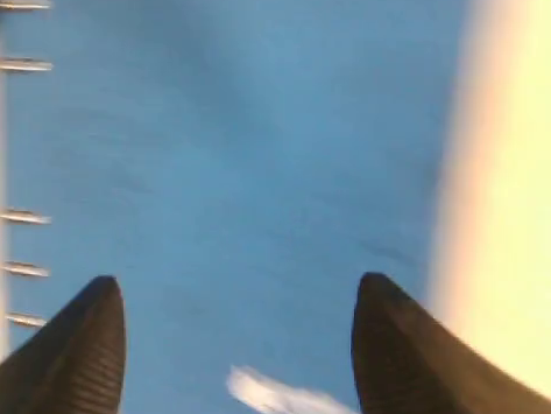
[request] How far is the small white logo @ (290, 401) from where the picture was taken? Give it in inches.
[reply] 7.6 inches
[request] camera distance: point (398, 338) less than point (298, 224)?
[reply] yep
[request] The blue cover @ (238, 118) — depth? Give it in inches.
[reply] 6.8 inches
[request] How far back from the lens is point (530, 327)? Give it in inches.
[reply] 6.1 inches
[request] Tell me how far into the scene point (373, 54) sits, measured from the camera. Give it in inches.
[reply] 6.0 inches
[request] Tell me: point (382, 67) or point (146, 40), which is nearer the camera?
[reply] point (382, 67)
